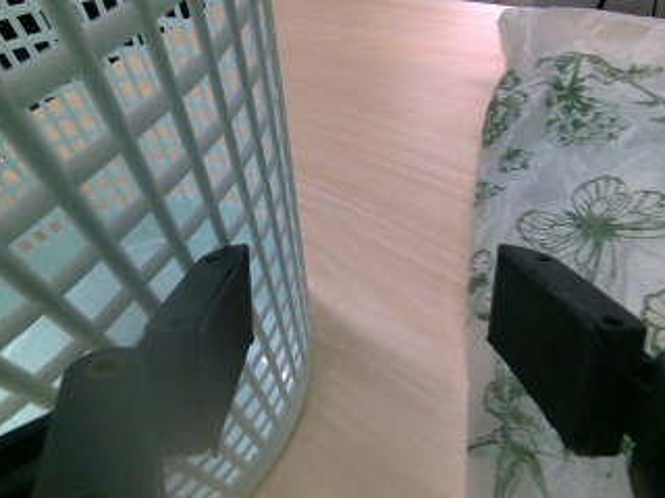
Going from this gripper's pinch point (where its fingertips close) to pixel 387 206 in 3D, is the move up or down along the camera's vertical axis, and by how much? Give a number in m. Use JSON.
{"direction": "up", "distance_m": 0.033}

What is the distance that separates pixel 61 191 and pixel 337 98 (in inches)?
13.03

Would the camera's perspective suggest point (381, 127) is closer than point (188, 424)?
No

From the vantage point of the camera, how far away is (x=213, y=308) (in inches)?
3.00

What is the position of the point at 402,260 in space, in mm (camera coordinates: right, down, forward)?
(39, 6, 253)

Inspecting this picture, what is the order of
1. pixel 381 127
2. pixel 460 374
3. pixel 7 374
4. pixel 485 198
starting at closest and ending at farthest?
1. pixel 7 374
2. pixel 460 374
3. pixel 485 198
4. pixel 381 127

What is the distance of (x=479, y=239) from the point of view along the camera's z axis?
25.2cm

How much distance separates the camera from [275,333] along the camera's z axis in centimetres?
16.5

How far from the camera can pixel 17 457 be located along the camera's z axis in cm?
6.0

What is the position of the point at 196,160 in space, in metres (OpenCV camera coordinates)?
(-0.027, -0.017, 0.088)

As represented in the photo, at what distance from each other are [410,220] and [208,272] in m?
0.198

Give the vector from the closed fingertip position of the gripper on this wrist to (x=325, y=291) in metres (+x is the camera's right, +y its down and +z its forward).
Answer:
(-0.013, 0.017, 0.136)

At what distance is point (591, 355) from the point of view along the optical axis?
70 mm

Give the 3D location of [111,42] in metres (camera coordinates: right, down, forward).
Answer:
(-0.032, -0.030, 0.064)

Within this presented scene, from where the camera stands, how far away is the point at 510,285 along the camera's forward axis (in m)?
0.095

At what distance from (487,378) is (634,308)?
73mm

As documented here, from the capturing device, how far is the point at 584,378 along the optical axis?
72 millimetres

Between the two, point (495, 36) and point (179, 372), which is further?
point (495, 36)

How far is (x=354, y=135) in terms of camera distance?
33.5cm

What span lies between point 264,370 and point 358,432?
0.198ft

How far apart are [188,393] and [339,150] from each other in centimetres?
27.4

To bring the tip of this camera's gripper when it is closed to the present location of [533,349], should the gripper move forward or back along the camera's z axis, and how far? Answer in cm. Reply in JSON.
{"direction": "back", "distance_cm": 2.5}

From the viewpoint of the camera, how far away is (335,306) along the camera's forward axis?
241mm

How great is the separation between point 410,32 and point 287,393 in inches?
14.56

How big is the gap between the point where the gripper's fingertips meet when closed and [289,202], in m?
0.054

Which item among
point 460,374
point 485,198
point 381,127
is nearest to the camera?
point 460,374
